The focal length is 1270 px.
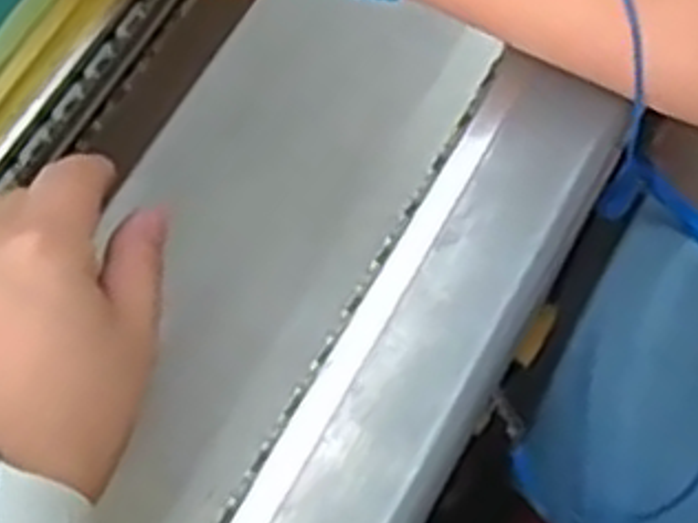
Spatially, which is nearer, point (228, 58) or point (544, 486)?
point (228, 58)

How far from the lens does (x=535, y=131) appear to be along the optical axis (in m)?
0.41

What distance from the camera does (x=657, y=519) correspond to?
553 mm

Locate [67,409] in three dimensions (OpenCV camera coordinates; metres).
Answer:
(-0.071, 0.037, 0.328)

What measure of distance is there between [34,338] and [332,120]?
0.754 feet

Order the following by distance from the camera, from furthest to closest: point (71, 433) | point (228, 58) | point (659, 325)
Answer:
point (659, 325) → point (228, 58) → point (71, 433)

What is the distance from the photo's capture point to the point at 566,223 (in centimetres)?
40.7

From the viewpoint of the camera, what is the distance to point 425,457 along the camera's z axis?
0.38 m

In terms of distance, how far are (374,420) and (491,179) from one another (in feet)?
0.28

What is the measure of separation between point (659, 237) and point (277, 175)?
192mm

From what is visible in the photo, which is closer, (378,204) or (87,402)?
(87,402)

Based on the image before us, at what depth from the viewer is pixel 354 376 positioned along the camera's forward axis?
1.277ft

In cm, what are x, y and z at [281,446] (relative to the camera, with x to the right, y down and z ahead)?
(-2.0, 5.5, 38.6)

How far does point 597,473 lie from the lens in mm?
575

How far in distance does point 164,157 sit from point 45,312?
191 millimetres

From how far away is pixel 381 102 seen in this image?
534 millimetres

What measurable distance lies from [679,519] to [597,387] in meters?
0.07

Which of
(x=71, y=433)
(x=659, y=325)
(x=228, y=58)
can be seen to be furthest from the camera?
(x=659, y=325)

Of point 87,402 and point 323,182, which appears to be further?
point 323,182

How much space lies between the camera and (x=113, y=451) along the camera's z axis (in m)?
0.34

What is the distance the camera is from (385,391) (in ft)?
1.26

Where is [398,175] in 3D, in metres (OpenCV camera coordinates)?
(0.021, -0.036, 0.533)

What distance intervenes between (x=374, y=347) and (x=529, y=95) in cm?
10.0
